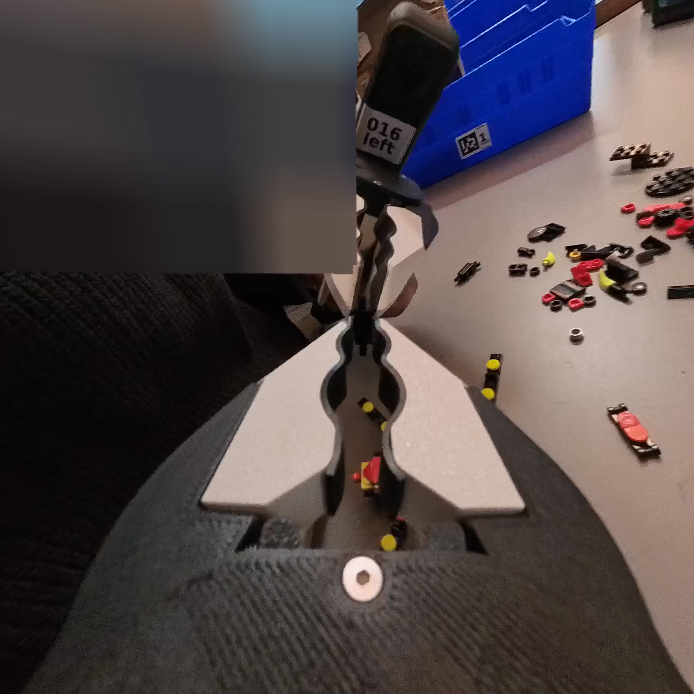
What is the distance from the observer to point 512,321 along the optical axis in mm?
242

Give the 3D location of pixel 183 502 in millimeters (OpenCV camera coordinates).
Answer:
(-32, 30, 66)

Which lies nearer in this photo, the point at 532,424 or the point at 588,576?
the point at 588,576

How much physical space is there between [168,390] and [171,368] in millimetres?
16

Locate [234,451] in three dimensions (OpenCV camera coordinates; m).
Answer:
(-0.025, 0.024, 0.076)

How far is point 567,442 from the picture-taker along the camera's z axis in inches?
6.66

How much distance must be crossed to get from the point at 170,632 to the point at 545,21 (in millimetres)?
728

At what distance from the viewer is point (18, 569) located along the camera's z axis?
0.154m

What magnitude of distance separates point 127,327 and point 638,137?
0.464m

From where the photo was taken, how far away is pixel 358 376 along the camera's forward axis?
29.4cm

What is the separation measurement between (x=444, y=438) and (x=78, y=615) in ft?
0.231

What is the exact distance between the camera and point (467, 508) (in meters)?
0.062

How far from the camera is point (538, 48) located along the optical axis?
35.0 cm

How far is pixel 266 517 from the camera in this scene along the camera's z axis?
0.063 metres

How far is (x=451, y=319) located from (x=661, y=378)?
143 millimetres

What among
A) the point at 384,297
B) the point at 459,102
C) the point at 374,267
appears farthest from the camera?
the point at 459,102

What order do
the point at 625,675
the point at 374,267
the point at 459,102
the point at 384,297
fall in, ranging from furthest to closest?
the point at 459,102 > the point at 374,267 > the point at 384,297 > the point at 625,675

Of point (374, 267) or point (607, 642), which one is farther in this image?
point (374, 267)

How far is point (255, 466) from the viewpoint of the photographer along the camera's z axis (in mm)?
72

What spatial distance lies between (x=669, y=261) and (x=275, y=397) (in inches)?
10.47

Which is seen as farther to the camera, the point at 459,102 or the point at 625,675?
the point at 459,102

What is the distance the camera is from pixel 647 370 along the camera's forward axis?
17.1cm

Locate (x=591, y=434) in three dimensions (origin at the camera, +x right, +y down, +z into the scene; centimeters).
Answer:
(12.8, 4.6, 16.6)
